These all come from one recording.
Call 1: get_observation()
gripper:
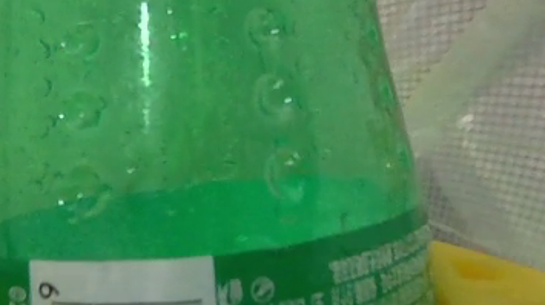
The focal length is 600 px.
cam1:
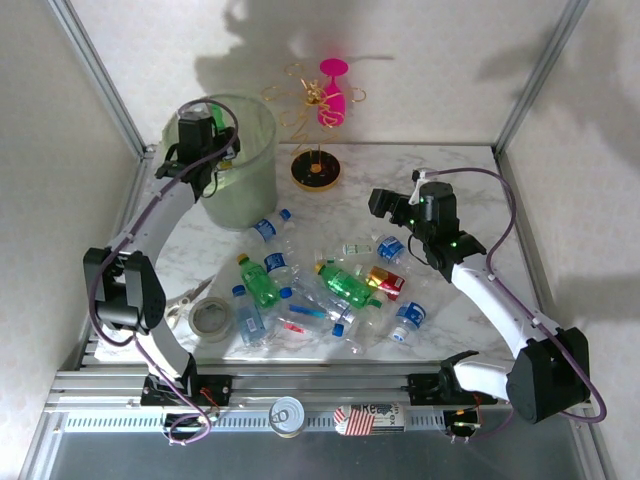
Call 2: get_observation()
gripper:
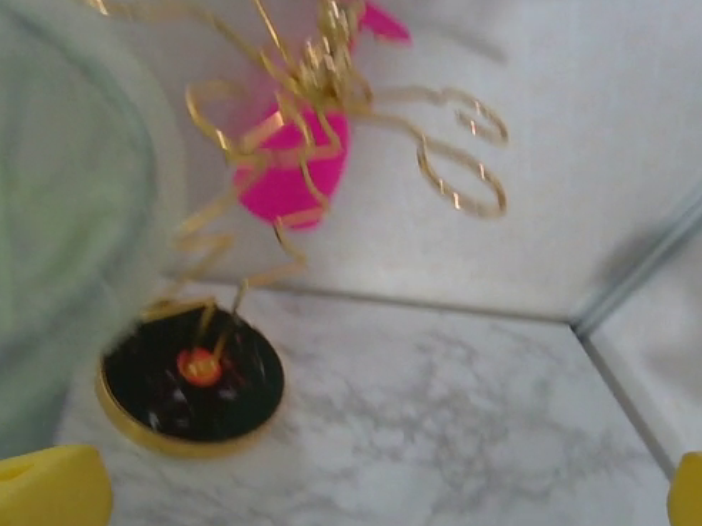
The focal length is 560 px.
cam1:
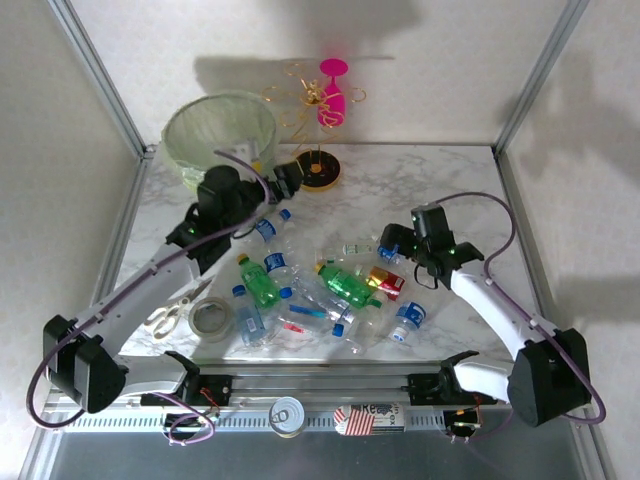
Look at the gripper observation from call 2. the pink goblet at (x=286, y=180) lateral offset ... left by 8.2cm
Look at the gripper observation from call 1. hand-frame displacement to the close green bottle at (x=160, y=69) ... left by 0.5cm; up by 4.2cm; back by 1.1cm
